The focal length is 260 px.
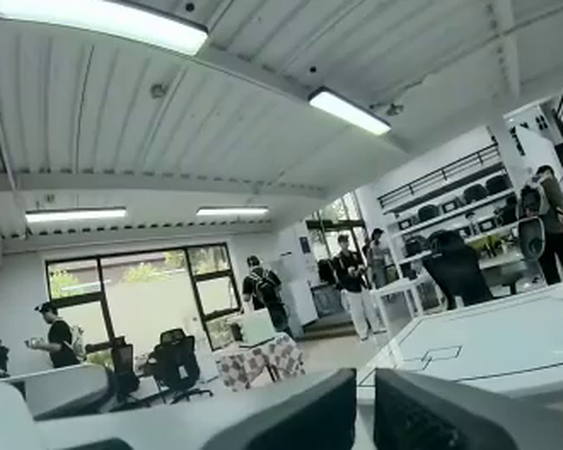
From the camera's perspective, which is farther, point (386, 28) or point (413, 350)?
point (386, 28)

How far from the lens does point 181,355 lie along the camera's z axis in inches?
122.04

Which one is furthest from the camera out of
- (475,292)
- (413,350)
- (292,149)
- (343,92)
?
(292,149)

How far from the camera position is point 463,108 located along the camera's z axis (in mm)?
3005

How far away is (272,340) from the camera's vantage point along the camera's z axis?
6.900ft

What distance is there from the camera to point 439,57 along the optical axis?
2.107m

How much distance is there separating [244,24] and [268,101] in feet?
2.946

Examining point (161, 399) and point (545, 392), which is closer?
point (545, 392)

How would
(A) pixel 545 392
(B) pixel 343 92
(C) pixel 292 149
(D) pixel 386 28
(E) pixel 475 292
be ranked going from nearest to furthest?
(A) pixel 545 392 → (E) pixel 475 292 → (D) pixel 386 28 → (B) pixel 343 92 → (C) pixel 292 149

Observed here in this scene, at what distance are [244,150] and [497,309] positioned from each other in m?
3.225

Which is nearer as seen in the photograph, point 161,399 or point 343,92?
point 343,92

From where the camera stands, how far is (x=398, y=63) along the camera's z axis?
2.223m

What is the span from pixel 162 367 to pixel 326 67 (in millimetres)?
3845

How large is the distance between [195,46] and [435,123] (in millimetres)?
3529

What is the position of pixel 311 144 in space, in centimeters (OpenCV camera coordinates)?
(37.4, -111.9, 349.1)

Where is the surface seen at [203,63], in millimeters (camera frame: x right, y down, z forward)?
(-590, -1105, 1712)

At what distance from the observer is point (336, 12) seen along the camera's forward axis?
1.670m

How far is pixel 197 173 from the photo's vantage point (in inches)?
142.25

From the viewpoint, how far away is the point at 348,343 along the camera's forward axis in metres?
3.771

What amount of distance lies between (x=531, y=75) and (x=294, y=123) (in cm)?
335.0

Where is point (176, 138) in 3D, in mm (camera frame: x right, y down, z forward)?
(-1166, -925, 2831)

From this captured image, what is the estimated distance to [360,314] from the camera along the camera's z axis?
3500 millimetres

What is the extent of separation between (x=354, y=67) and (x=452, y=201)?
223.8 cm
